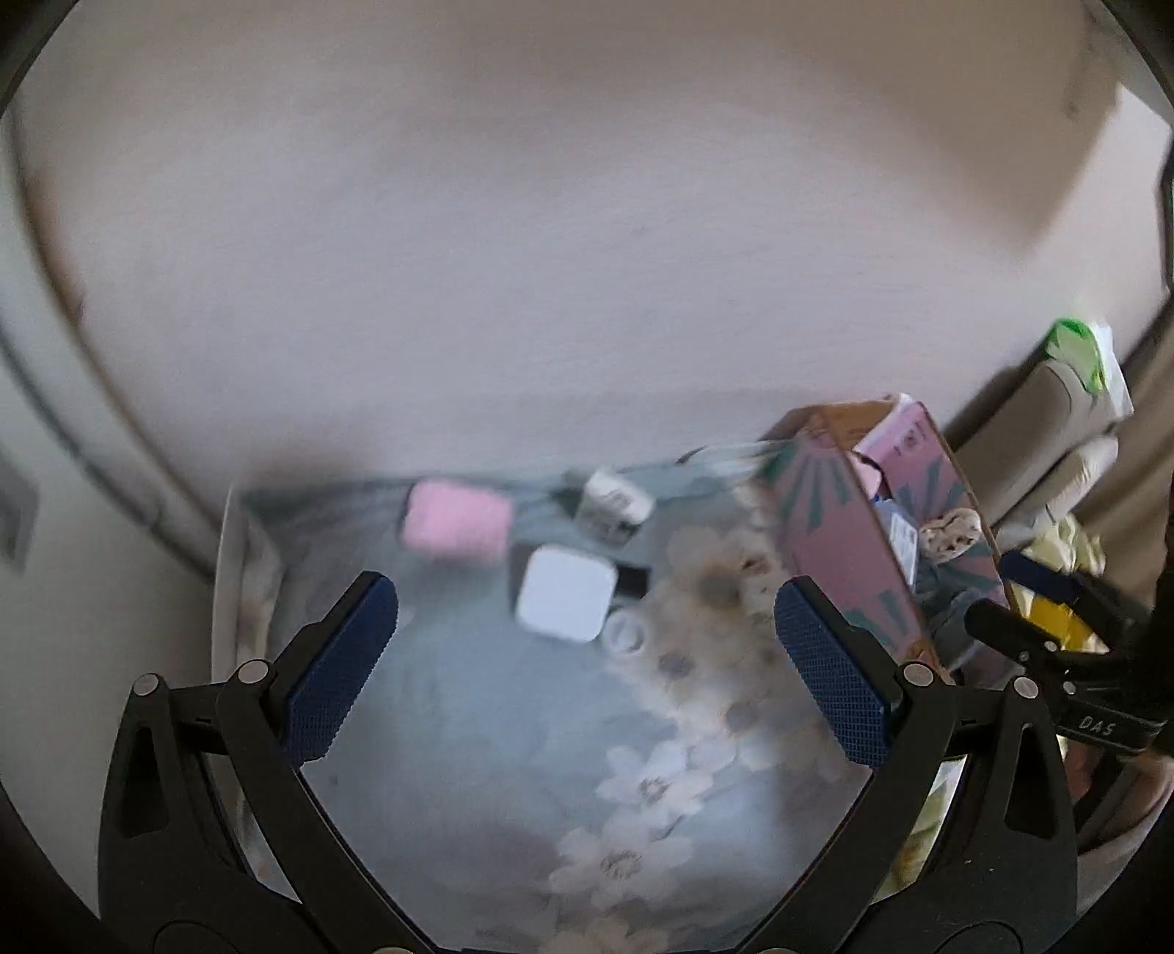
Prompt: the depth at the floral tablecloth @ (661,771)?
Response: approx. 11 in

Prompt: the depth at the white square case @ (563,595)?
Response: approx. 13 in

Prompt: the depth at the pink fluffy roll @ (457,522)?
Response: approx. 13 in

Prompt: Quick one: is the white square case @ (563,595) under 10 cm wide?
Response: yes

